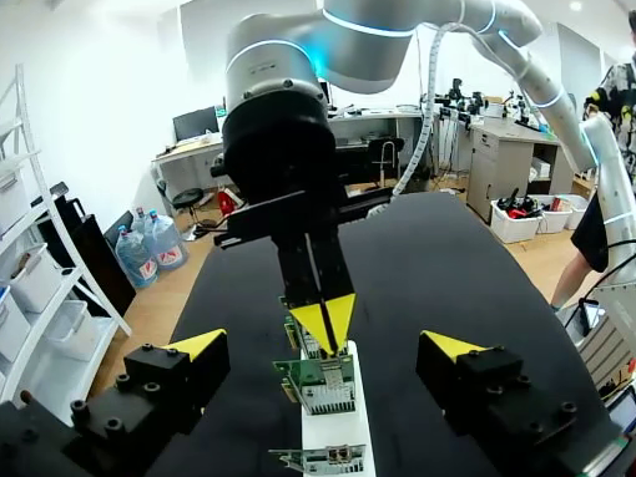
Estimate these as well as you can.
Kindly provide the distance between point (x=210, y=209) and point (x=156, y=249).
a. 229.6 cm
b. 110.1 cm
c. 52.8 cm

b

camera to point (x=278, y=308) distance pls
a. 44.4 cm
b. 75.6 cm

a

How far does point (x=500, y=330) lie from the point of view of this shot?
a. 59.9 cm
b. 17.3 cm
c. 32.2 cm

c

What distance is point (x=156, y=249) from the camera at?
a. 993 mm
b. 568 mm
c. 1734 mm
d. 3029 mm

c

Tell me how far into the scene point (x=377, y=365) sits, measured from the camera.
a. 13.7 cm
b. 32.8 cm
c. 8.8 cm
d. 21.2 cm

b

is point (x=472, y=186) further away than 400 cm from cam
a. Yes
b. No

b

